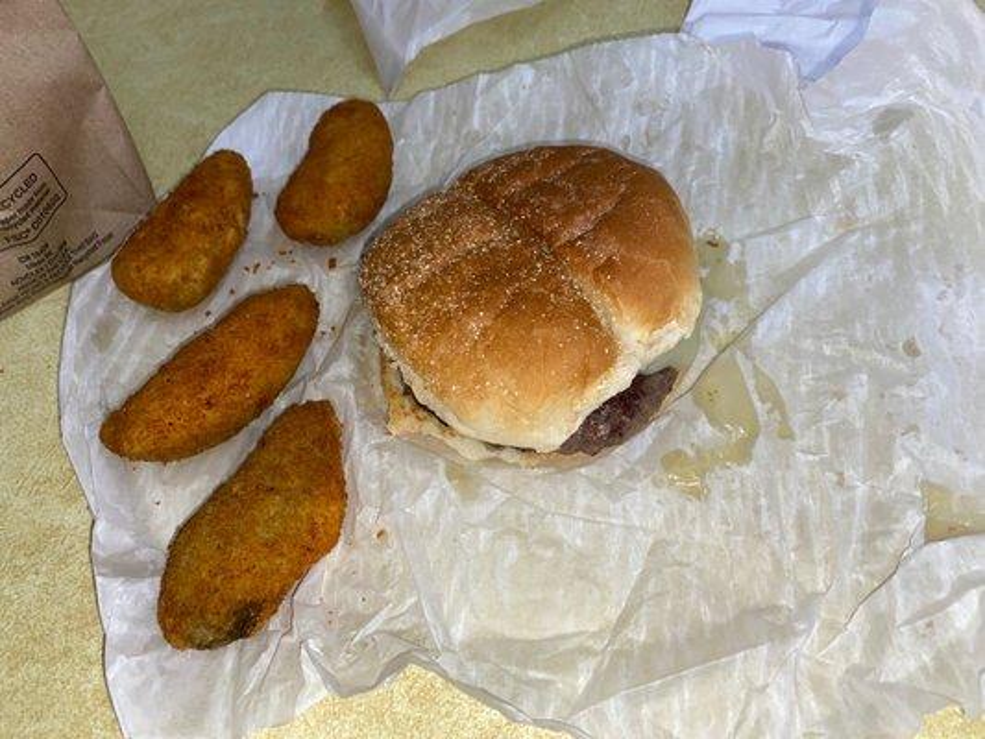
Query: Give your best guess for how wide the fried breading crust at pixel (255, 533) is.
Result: My estimate is 38 millimeters.
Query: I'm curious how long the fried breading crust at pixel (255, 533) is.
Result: 87 millimeters.
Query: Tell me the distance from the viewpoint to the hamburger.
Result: Roughly 487 millimeters.
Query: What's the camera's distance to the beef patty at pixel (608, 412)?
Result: Close to 513 millimeters.
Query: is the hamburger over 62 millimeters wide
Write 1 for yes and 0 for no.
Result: 1
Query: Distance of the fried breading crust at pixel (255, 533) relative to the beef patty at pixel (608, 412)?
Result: My estimate is 116 millimeters.
